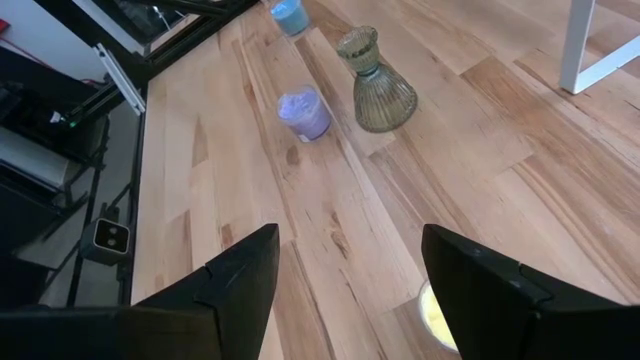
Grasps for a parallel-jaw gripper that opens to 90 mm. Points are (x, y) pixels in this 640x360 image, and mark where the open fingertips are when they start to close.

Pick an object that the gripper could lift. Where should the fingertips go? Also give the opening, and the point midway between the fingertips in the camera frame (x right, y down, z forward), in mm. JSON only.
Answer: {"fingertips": [[340, 85], [398, 55]], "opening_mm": 60, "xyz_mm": [40, -105, 306]}

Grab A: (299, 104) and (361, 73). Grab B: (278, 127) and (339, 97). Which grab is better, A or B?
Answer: B

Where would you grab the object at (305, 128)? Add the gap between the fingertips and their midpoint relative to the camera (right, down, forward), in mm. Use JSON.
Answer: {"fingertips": [[285, 138], [333, 101]], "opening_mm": 73, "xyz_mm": [-21, -73, 387]}

